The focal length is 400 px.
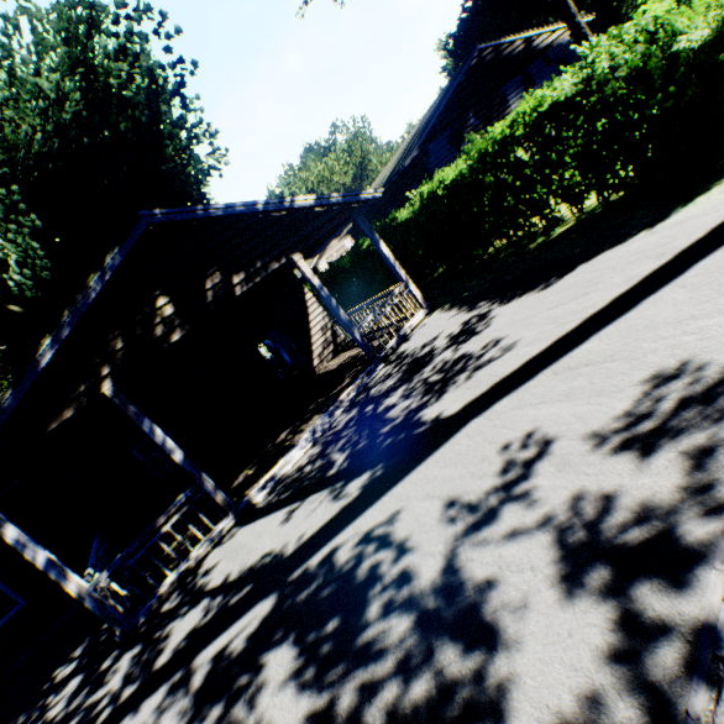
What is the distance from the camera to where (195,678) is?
15.9 ft

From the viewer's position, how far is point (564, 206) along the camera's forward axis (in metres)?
11.6

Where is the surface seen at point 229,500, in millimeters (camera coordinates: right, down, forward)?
(-2724, 2833, 8142)

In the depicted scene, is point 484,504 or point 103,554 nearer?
point 484,504

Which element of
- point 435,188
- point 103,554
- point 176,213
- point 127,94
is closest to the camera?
point 176,213

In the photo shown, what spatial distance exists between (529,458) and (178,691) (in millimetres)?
5050

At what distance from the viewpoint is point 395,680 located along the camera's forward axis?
314 cm

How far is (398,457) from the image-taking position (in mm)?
5979

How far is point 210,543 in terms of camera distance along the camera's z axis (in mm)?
7742

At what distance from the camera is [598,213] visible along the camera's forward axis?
910cm

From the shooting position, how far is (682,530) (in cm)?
266

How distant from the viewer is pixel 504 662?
8.95 ft

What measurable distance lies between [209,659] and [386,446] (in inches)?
143

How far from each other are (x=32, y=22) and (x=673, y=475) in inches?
798

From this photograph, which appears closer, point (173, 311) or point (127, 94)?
point (173, 311)

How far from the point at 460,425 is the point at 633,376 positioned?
2.18 metres

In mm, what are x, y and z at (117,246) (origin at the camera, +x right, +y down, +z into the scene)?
(-4498, -2145, 7286)

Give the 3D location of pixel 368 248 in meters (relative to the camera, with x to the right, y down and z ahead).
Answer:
(0.31, -5.19, 17.96)

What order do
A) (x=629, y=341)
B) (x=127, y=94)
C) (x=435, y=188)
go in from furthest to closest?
1. (x=127, y=94)
2. (x=435, y=188)
3. (x=629, y=341)

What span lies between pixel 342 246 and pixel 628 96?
46645mm

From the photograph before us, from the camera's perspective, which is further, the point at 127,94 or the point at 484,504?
the point at 127,94

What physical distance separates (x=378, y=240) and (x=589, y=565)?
9829 millimetres

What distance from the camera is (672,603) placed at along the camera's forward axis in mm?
2381
